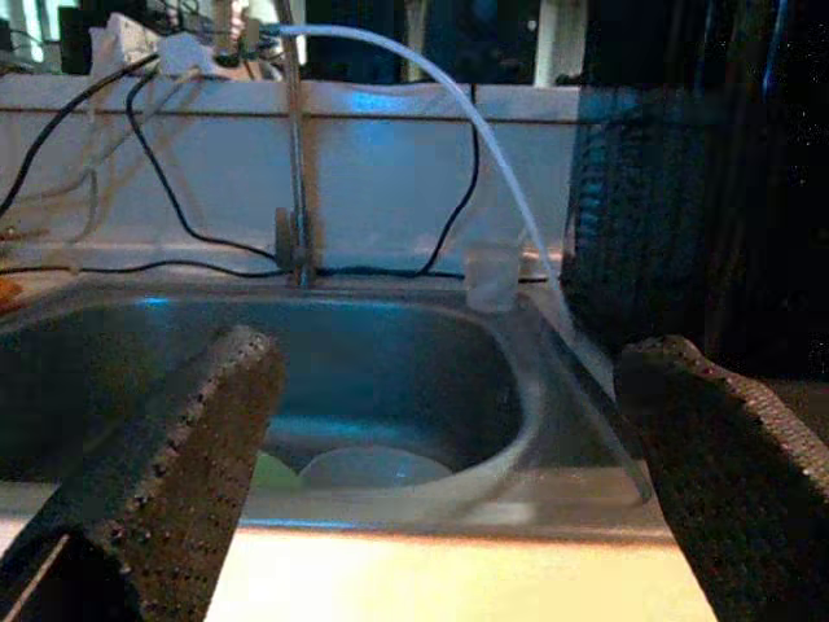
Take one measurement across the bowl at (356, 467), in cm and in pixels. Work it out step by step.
Physical span ≈ 14.1 cm
Endpoints: (300, 470), (439, 463)
Span in pixels = sqrt((439 - 300)^2 + (470 - 463)^2) = 139 px
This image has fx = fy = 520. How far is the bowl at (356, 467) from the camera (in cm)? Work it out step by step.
Depth = focal length * physical span / span in pixels = 520 * 14.1 / 139 = 52.7 cm
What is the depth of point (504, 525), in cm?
23.8
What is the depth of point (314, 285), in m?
0.636
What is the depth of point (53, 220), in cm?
66.4
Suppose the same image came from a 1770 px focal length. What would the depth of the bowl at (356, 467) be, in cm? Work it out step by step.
Depth = focal length * physical span / span in pixels = 1770 * 14.1 / 139 = 179.5 cm
